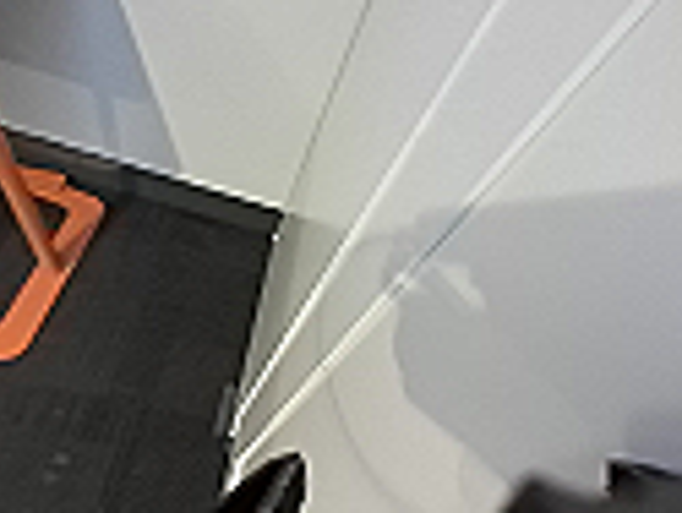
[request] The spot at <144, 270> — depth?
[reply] Approximately 115.2 cm
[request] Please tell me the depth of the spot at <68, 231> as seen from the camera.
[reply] Approximately 115.0 cm
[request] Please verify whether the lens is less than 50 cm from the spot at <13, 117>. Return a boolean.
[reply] False
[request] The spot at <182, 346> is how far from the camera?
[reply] Approximately 108.5 cm
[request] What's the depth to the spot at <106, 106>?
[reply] Approximately 107.0 cm
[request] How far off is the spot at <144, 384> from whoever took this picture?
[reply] Approximately 101.8 cm
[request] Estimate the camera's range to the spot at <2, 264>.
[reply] Approximately 104.8 cm
